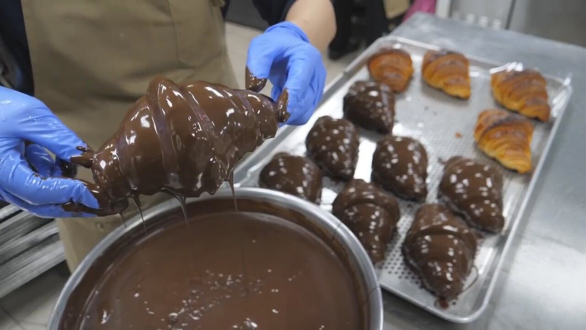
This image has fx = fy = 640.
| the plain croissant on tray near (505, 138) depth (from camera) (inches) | 35 |
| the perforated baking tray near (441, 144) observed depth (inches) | 37 |
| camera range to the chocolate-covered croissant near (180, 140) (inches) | 21 |
